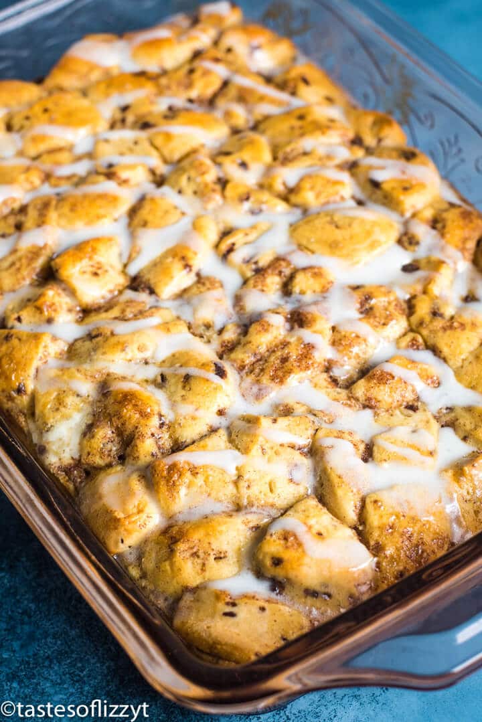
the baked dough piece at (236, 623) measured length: 4.5 centimetres.
